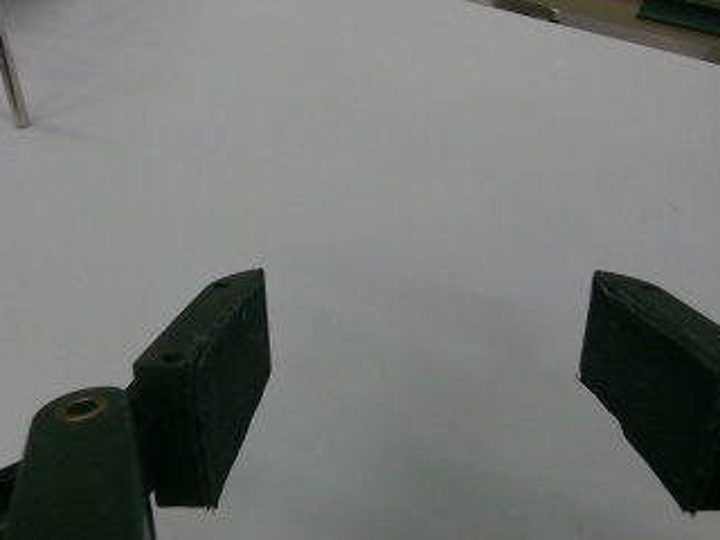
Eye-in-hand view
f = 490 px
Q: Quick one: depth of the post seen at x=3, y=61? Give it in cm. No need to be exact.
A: Looking through the camera, the post seen at x=3, y=61 is about 21 centimetres away.
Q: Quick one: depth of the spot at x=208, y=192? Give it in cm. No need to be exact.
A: Looking through the camera, the spot at x=208, y=192 is about 21 centimetres away.
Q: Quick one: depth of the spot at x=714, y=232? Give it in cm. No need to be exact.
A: Looking through the camera, the spot at x=714, y=232 is about 22 centimetres away.
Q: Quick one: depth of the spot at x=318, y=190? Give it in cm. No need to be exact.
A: Looking through the camera, the spot at x=318, y=190 is about 21 centimetres away.
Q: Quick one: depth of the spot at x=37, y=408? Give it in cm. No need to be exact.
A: Looking through the camera, the spot at x=37, y=408 is about 14 centimetres away.
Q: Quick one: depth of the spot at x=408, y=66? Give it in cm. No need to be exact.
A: Looking through the camera, the spot at x=408, y=66 is about 30 centimetres away.
